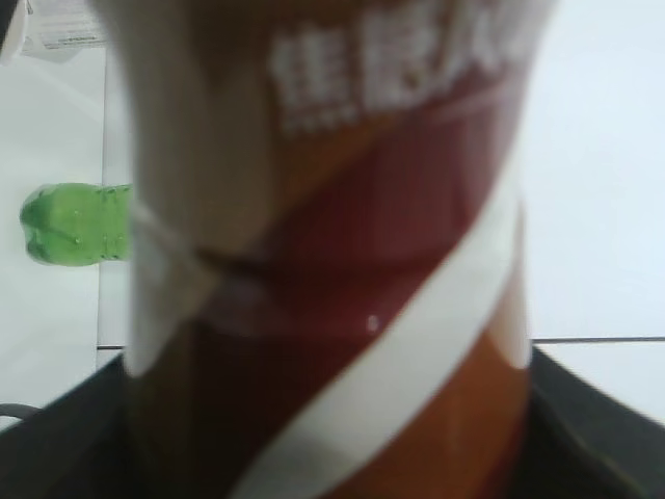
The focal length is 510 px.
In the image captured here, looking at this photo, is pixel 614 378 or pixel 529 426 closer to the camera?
pixel 529 426

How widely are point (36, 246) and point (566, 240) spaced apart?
16.92 inches

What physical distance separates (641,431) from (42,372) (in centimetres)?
38.0

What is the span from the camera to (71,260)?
1.208ft

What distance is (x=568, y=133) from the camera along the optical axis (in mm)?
460

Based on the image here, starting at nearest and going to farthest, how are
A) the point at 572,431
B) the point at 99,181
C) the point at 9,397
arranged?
the point at 572,431
the point at 9,397
the point at 99,181

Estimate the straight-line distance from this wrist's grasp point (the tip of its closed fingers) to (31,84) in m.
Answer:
0.356

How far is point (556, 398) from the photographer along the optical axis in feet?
0.253

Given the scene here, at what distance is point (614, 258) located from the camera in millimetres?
457

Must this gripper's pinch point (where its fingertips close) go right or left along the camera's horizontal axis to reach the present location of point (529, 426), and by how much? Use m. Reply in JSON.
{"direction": "right", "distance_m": 0.029}

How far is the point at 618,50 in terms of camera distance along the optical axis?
45.4 cm

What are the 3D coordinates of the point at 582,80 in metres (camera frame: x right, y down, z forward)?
(0.220, -0.133, 0.457)

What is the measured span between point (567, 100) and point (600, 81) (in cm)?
3.1

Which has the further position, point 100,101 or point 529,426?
point 100,101

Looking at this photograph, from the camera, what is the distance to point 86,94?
43.8 cm

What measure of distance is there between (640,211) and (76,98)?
49.3 centimetres

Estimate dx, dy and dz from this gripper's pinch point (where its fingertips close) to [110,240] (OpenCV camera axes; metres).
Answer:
(-0.161, -0.018, 0.249)

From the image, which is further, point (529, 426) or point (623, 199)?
point (623, 199)

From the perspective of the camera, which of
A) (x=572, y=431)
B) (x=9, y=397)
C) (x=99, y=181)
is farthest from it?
(x=99, y=181)

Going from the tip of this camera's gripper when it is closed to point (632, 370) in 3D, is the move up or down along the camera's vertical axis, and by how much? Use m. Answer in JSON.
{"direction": "down", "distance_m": 0.101}

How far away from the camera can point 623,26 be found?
1.492 ft

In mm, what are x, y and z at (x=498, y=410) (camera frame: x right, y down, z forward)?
(27, 29, 84)

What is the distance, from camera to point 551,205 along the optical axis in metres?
0.466

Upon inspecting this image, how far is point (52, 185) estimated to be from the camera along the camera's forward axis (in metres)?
0.384

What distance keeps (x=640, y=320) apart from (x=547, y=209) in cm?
12.7

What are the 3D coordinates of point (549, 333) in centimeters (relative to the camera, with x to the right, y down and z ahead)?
(19.7, 9.4, 47.2)

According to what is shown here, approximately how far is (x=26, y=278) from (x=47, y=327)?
0.130ft
